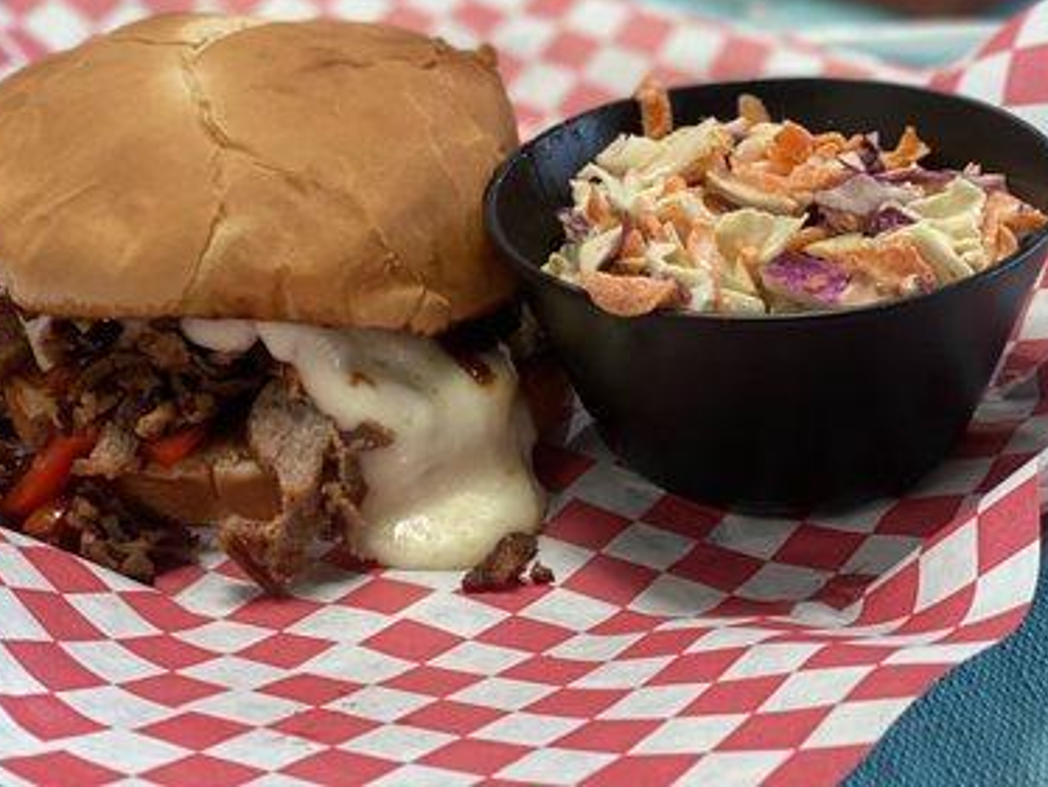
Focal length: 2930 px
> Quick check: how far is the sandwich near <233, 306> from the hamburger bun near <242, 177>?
2.7 cm
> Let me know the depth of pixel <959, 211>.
57.7 cm
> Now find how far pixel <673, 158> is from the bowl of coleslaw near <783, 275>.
4.6 cm
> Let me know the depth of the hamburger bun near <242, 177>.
59.0 cm
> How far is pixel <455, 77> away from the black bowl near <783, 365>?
11.1 cm
